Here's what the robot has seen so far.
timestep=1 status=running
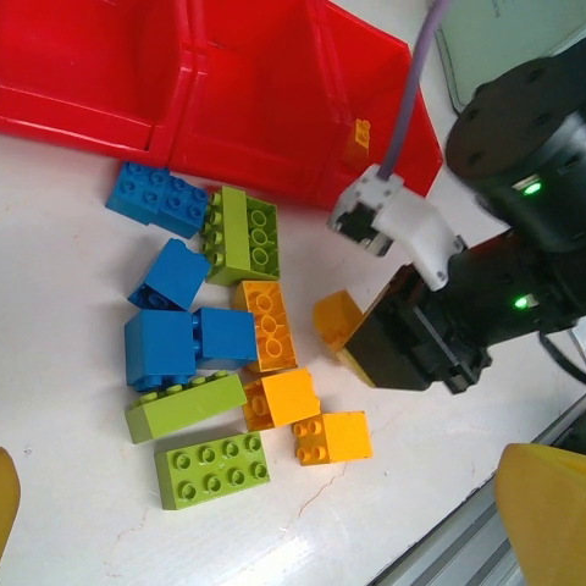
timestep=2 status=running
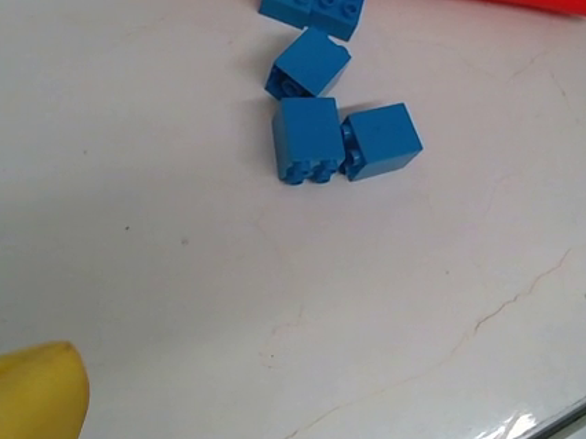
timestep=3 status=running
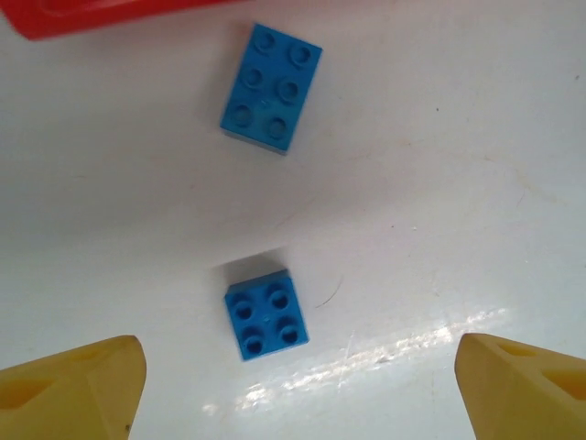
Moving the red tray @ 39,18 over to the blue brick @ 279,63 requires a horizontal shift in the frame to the right.
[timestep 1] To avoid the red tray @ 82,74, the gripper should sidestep right.
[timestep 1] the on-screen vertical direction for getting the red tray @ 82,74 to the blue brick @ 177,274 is down
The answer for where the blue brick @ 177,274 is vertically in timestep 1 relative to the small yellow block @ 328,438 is up.
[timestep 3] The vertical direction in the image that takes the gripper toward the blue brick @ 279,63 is up.
